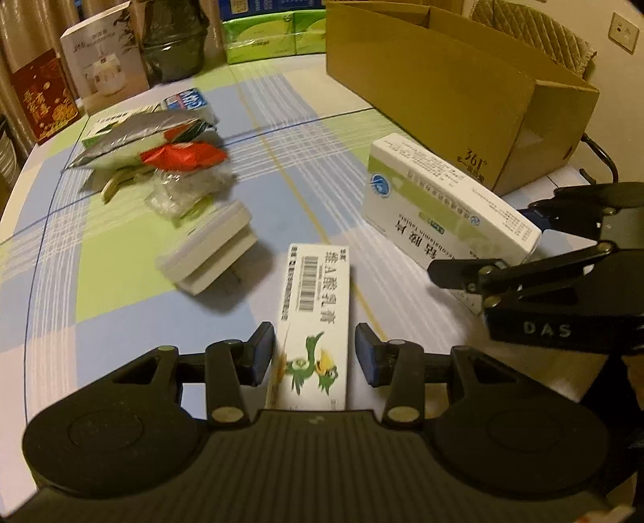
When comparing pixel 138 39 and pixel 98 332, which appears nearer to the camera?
pixel 98 332

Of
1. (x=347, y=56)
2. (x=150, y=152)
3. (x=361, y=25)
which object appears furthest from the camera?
(x=347, y=56)

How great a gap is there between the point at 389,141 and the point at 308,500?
17.8 centimetres

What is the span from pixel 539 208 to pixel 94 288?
333 millimetres

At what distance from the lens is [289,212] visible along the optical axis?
239 mm

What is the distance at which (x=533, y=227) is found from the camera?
12.6cm

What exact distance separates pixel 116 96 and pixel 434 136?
513 millimetres

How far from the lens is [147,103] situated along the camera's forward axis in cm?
38.3

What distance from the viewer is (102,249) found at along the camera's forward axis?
0.221m

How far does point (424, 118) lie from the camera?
26.1cm

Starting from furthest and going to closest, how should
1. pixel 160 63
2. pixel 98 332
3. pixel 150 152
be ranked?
pixel 160 63 → pixel 150 152 → pixel 98 332

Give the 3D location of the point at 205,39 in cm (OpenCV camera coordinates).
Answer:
(-19.3, -38.1, 40.1)

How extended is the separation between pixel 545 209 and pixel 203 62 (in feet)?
1.840

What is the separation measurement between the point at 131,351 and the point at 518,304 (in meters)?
0.217

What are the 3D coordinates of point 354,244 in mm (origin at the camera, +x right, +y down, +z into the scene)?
(28, -9, 219)

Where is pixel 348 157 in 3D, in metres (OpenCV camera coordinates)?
(0.032, -0.096, 0.281)

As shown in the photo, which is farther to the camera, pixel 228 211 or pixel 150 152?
pixel 150 152

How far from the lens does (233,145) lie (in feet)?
0.976

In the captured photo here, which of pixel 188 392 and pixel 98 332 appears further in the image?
pixel 98 332

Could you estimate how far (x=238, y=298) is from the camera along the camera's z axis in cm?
19.4

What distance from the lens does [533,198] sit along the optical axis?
9.81 inches

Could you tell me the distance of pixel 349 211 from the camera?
238 millimetres

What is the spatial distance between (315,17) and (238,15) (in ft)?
0.444
